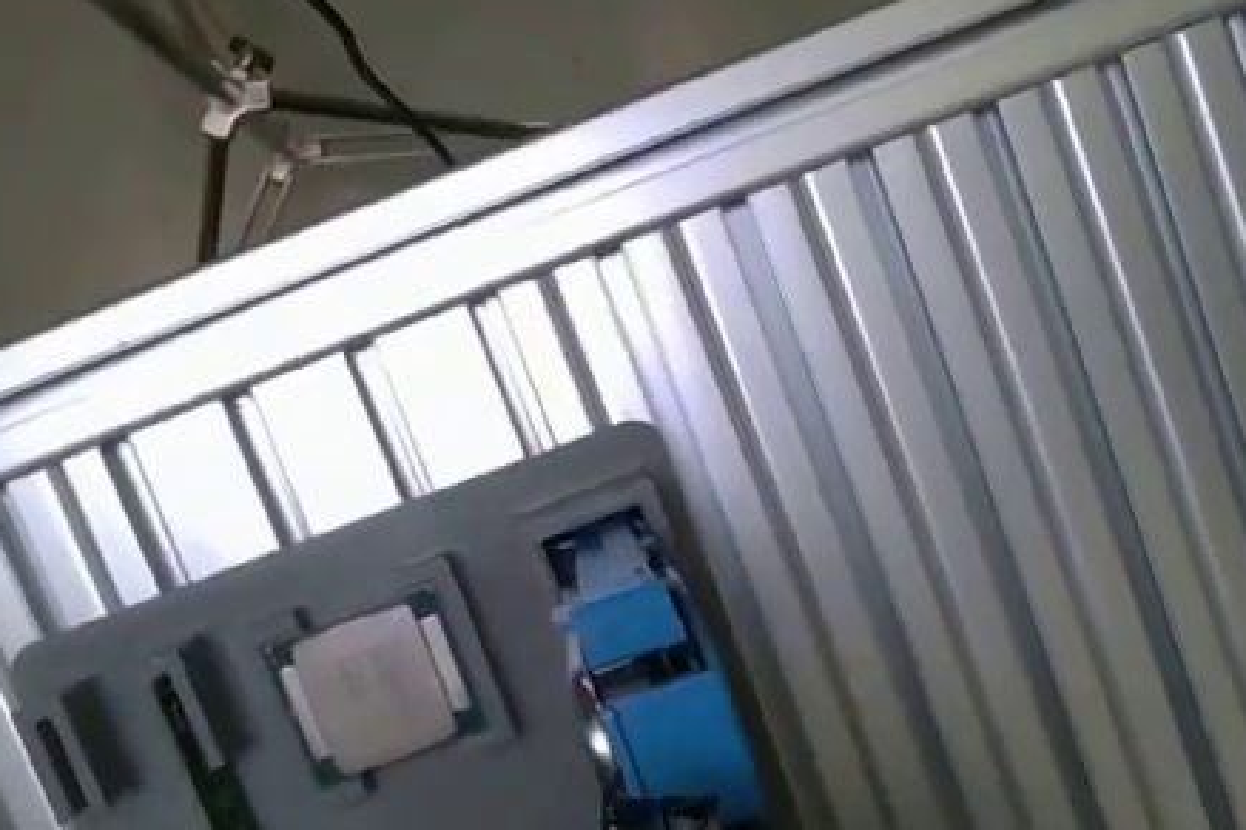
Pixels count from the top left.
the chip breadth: 4.8 centimetres
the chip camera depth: 31.9 centimetres
